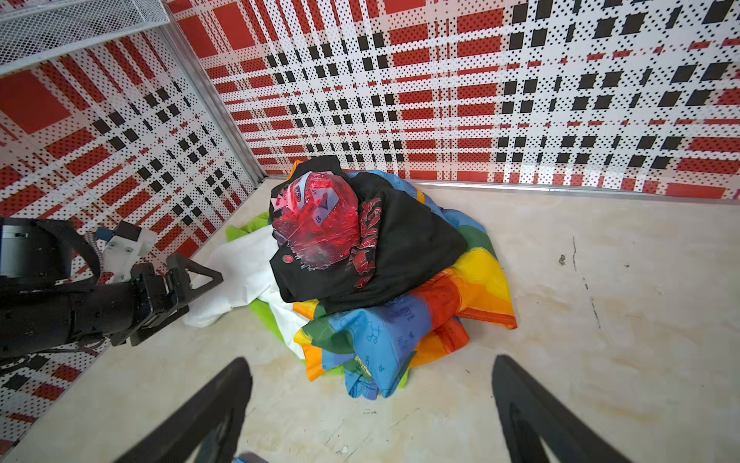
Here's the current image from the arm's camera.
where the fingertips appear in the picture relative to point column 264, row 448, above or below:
Above.
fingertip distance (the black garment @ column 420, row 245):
238 millimetres.
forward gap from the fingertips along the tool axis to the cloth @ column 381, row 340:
126 millimetres.
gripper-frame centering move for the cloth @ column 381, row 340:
Right: 10 millimetres; down: 129 millimetres.
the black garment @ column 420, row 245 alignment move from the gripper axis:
Right: 61 millimetres; down: 78 millimetres.
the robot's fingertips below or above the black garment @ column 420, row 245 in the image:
Below.
